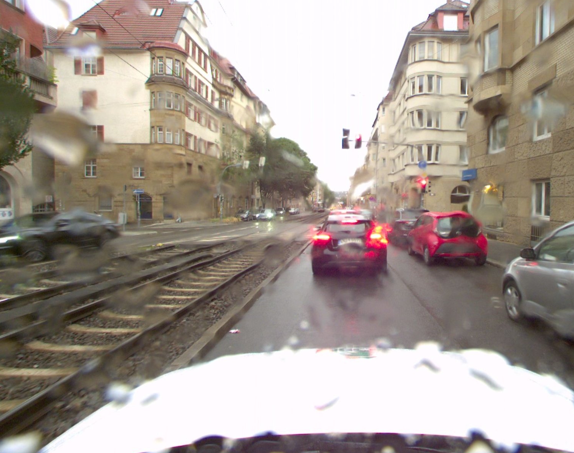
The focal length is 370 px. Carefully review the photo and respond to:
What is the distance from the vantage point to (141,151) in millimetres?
37522

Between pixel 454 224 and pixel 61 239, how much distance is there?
39.1 ft

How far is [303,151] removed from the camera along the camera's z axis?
79126 millimetres

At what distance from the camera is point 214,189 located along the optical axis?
47290 mm

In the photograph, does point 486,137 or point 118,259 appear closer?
point 118,259

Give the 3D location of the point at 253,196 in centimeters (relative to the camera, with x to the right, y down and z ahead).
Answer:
(-539, -537, 6649)

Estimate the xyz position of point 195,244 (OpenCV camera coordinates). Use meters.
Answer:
(-3.63, 0.70, 16.09)

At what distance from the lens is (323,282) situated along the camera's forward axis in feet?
27.5

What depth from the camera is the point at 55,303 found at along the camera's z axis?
6451mm

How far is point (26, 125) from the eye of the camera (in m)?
14.7

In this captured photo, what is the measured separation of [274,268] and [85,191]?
3469 cm

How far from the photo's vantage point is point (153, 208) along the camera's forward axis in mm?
37610

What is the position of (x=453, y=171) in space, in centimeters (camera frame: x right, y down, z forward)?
(1584, -516, 3287)

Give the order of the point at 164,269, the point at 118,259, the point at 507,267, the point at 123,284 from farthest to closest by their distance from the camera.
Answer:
the point at 118,259 → the point at 164,269 → the point at 123,284 → the point at 507,267

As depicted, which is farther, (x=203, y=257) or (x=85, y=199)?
(x=85, y=199)

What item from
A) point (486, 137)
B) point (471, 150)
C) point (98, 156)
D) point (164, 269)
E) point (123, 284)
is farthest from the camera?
point (98, 156)

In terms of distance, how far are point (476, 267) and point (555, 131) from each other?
5.61 m

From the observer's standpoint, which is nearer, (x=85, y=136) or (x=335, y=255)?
(x=335, y=255)

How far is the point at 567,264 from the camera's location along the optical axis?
11.5 ft

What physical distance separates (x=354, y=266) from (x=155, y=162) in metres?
32.3

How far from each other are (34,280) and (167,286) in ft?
10.1

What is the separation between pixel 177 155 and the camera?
37.2 meters

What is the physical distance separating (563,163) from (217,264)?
10911mm
